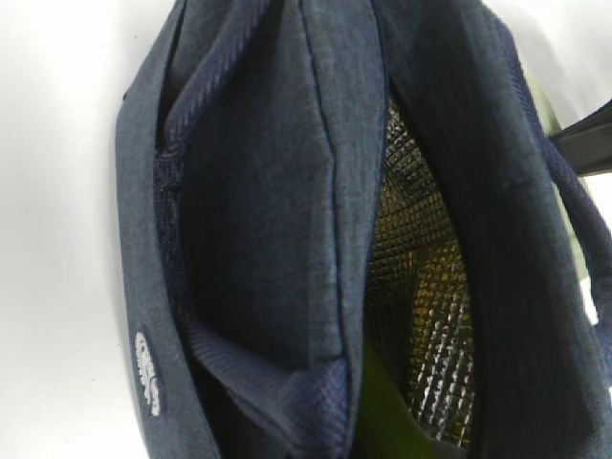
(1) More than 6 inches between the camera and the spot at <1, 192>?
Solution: yes
